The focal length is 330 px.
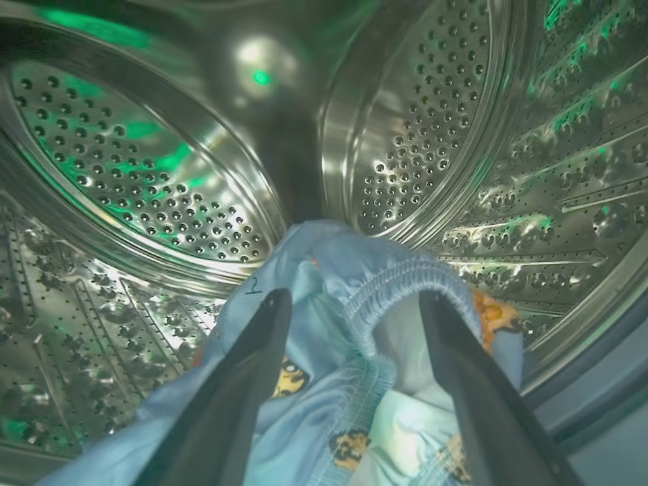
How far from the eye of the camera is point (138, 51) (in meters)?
0.303

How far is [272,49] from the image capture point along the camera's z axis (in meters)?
0.308

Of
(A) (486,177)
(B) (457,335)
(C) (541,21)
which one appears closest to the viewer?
(B) (457,335)

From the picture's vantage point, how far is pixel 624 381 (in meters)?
0.100

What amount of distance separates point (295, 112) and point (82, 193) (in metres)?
0.235

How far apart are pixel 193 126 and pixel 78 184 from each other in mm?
135

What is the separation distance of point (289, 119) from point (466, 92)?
0.177 meters

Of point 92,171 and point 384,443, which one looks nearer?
point 384,443

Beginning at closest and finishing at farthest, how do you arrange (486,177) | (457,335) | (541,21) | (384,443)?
(457,335) → (384,443) → (541,21) → (486,177)

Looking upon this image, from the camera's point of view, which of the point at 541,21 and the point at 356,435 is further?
the point at 541,21

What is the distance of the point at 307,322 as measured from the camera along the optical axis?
0.155m

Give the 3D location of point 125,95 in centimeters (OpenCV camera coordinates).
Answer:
(-18.2, -13.6, 33.0)

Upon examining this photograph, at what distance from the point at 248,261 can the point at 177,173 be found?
11.7cm

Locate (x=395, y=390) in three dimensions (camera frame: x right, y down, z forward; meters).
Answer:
(0.031, 0.065, 0.139)

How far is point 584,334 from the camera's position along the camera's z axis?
0.386 ft

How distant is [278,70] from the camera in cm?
31.7

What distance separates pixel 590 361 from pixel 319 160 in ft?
0.970

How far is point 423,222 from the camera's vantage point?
0.364 m

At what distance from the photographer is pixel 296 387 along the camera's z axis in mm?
144

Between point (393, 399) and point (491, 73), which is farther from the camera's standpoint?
point (491, 73)

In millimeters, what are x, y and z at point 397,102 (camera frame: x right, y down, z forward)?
(75, -141, 333)

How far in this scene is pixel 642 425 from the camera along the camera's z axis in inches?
3.58

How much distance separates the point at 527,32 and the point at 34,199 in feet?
1.560
